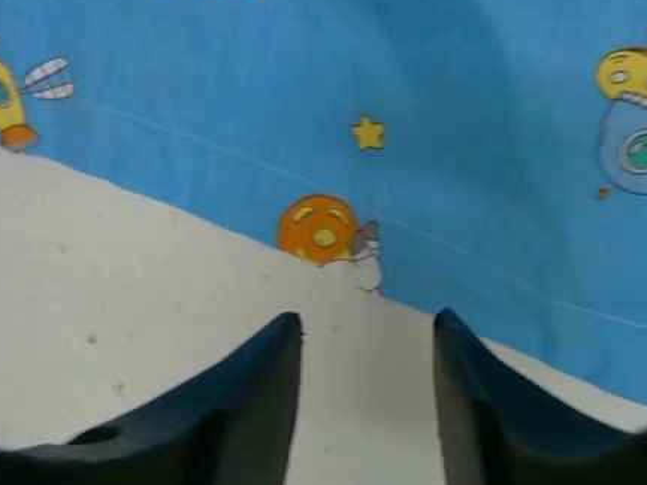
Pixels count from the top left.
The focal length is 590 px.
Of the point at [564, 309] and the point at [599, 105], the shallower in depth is the point at [599, 105].
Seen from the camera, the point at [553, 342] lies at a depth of 19.9 centimeters.
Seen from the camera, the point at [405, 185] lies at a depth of 19.9 centimeters.
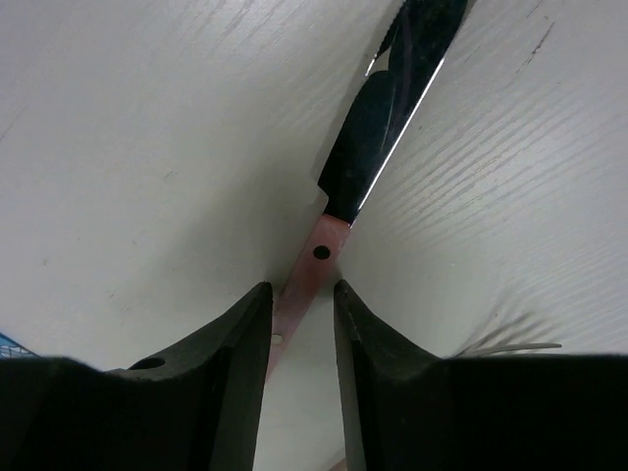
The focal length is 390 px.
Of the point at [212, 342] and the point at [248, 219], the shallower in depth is the point at [212, 342].
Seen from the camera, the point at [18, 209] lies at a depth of 14.0 centimeters.
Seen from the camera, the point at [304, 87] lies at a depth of 11.6 centimeters.
